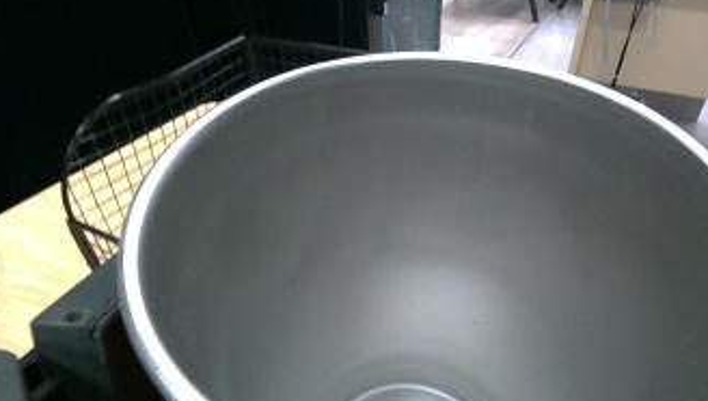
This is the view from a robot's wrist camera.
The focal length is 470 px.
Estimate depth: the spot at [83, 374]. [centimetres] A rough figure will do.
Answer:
7 cm
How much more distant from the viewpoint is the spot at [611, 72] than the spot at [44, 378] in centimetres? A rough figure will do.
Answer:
133 cm
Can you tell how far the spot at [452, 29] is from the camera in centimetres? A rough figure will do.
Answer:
294 cm
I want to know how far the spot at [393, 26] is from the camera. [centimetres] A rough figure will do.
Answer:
170 cm
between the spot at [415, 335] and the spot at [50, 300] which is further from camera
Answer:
the spot at [50, 300]
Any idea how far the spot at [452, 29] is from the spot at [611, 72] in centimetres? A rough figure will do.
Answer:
170 cm
